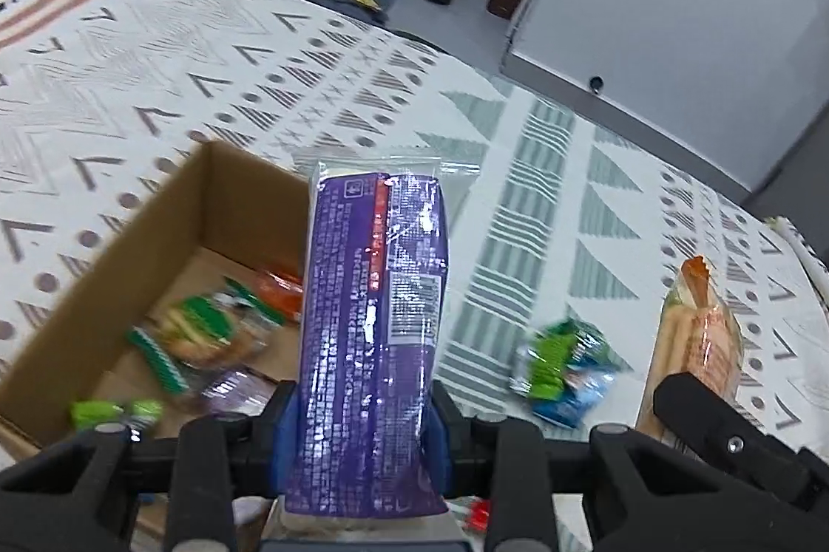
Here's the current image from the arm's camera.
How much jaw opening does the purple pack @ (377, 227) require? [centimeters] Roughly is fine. 3 cm wide.
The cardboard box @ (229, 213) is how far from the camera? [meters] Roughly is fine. Depth: 0.33 m.
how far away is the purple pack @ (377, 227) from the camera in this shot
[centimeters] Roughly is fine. The camera is 14 cm from the purple pack @ (377, 227).
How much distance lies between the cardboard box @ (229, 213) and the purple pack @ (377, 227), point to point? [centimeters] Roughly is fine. Approximately 21 cm.
